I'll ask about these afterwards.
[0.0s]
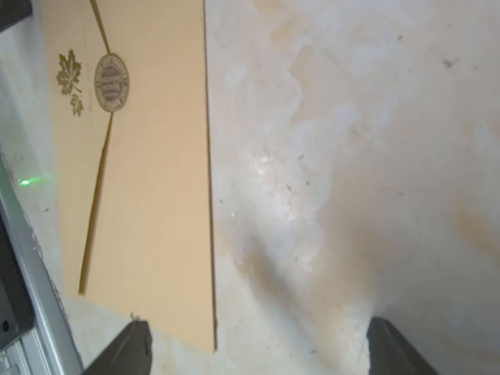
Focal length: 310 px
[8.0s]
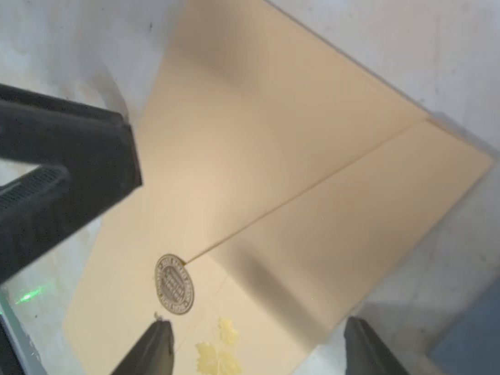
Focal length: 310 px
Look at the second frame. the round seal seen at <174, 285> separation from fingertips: 5.5 centimetres.
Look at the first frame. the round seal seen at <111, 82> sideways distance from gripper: 7.2 centimetres to the left.
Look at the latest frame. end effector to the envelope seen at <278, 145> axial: 2.9 centimetres.
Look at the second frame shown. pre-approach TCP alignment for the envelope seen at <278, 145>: 0.5 centimetres to the right and 4.4 centimetres up.
